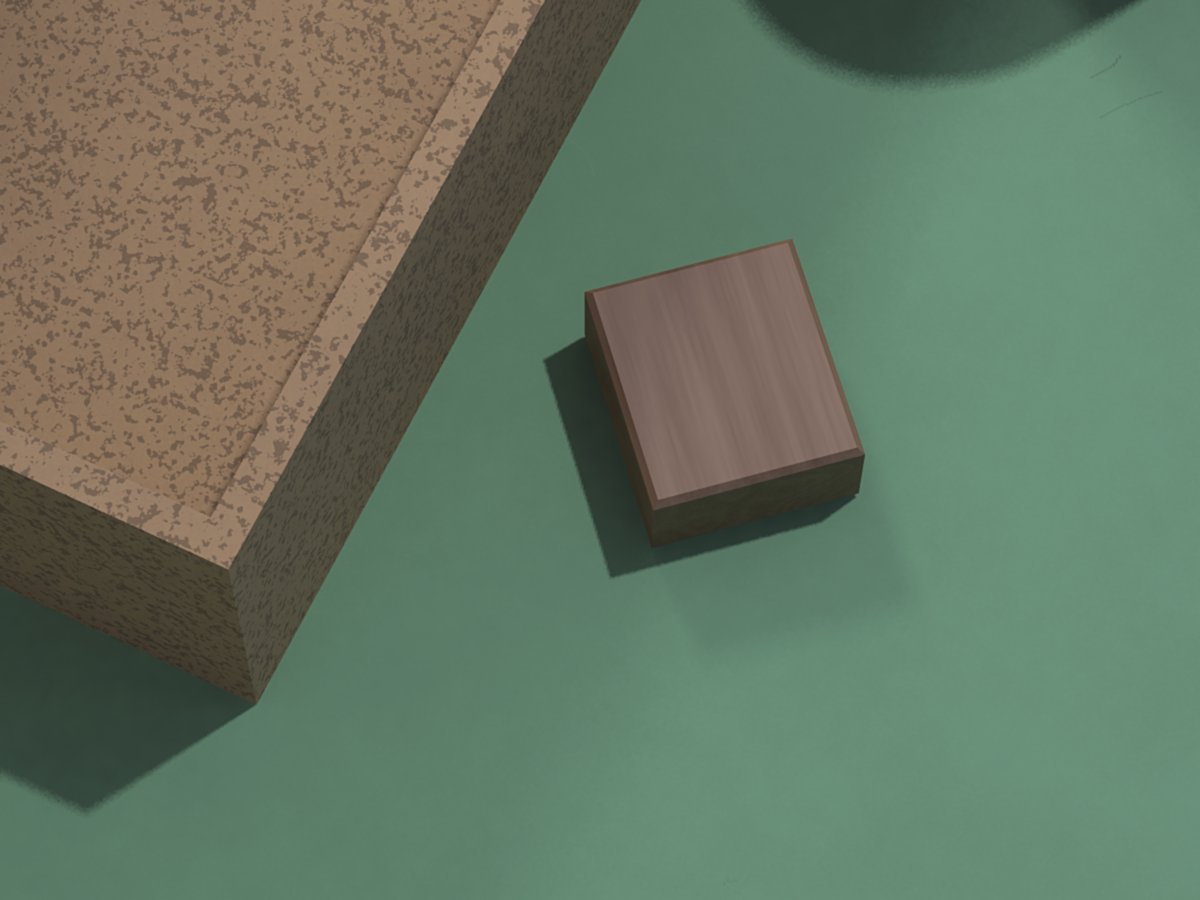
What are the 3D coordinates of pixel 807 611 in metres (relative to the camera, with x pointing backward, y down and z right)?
(-0.848, 0.033, 0.042)

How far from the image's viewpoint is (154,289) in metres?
0.872

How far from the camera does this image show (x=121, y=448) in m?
0.858

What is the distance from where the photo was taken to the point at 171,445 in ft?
2.815

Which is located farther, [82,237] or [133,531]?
[82,237]

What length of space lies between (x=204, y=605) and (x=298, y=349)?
0.287ft

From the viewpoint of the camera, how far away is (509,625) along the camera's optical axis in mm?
846

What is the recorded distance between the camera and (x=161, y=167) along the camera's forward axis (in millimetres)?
883

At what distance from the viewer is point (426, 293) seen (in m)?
0.827

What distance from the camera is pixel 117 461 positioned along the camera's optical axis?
2.810 feet

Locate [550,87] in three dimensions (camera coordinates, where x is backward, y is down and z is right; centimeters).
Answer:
(-85.5, -7.5, -1.0)

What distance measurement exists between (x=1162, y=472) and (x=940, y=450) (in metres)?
0.046

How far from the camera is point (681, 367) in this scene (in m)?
0.843

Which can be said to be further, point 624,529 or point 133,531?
point 624,529

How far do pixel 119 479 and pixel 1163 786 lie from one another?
0.721ft

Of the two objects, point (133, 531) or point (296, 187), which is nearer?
point (133, 531)

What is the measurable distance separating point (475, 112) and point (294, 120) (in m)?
0.090
